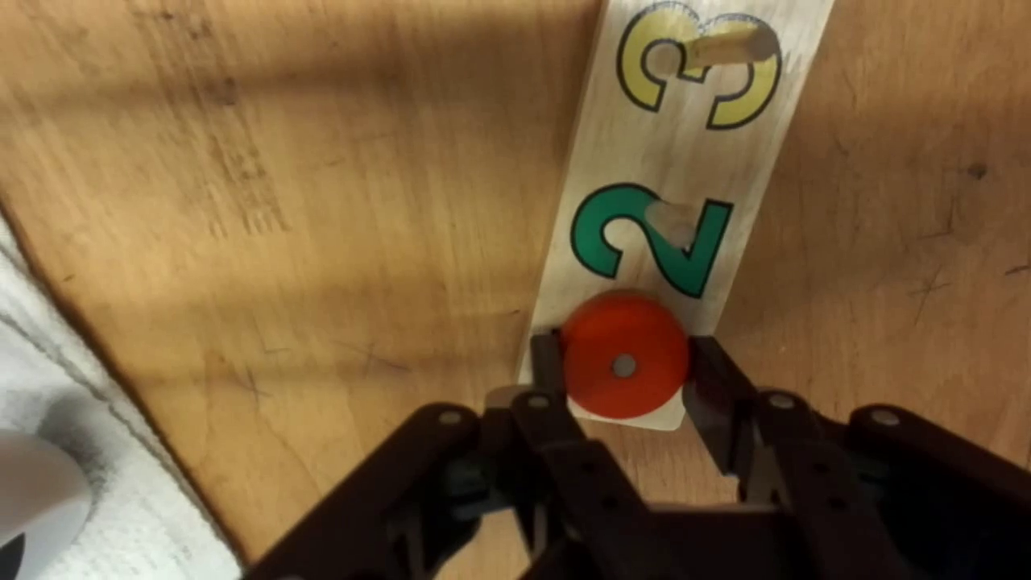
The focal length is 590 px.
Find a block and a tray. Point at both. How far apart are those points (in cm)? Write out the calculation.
Block: at (625, 350), depth: about 16.1 cm
Tray: at (668, 157), depth: about 16.1 cm
Gap across the image: about 5.4 cm
Depth gap = 16.1 - 16.1 = 0.0 cm
Straight-line distance = sqrt(gap across the image^2 + depth gap^2) = sqrt(5.4^2 + 0.0^2) = 5.4 cm
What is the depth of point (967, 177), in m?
0.171
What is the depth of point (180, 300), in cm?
17.5
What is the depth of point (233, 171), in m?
0.162
